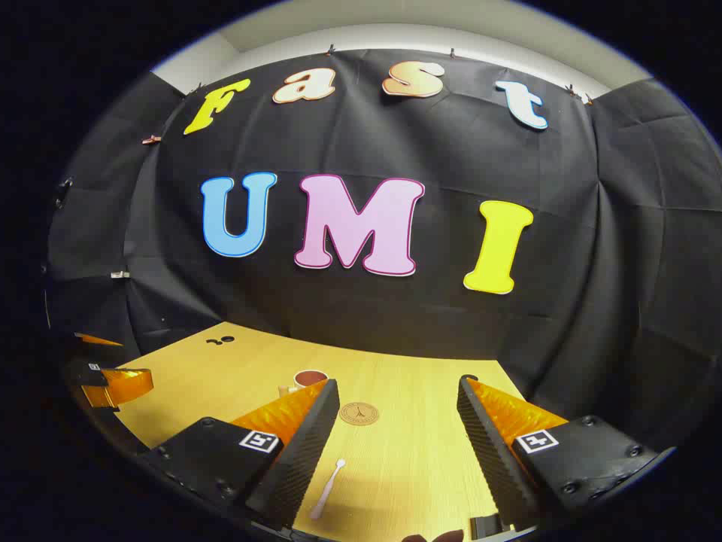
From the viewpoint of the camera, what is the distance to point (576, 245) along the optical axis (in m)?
0.571

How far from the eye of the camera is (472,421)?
0.302 feet

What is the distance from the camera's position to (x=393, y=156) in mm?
619

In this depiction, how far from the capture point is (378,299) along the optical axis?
0.730 m

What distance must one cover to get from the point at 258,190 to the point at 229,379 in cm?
63.6

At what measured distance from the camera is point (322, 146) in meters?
0.633

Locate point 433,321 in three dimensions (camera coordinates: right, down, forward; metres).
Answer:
(0.227, 0.180, 0.720)

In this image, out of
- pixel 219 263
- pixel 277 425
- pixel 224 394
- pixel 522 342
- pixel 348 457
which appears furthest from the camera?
pixel 219 263

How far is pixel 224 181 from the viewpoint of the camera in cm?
68.8

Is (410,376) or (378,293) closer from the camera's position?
(410,376)

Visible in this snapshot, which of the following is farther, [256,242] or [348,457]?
[256,242]

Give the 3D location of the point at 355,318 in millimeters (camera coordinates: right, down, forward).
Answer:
(-20, 171, 763)

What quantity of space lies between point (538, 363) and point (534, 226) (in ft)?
1.962

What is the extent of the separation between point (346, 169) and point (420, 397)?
731mm

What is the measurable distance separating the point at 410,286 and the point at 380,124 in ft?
1.868

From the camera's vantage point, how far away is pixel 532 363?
27.07 inches

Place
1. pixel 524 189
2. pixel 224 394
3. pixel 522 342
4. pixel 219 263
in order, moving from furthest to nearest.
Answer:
1. pixel 219 263
2. pixel 522 342
3. pixel 524 189
4. pixel 224 394

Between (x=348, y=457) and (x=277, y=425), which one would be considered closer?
(x=277, y=425)

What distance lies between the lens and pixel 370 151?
622 millimetres

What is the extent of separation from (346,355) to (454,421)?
42.5 cm

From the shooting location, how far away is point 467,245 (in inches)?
25.42

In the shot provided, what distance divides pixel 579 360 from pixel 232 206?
1353 mm

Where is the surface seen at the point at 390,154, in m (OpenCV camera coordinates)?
(0.075, -0.381, 0.618)
